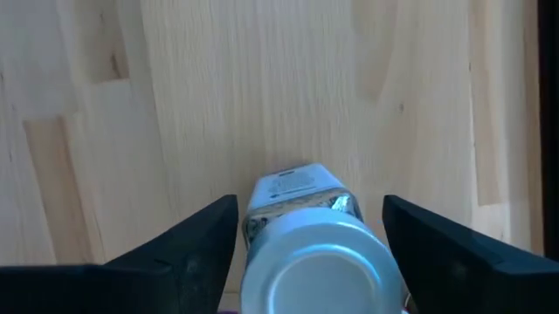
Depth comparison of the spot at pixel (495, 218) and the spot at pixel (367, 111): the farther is the spot at pixel (495, 218).
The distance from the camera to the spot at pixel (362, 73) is 17 cm.
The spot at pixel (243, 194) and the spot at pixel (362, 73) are 11 cm apart.
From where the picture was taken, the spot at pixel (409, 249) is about 9 cm away.
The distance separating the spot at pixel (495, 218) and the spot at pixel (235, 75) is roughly 24 cm.
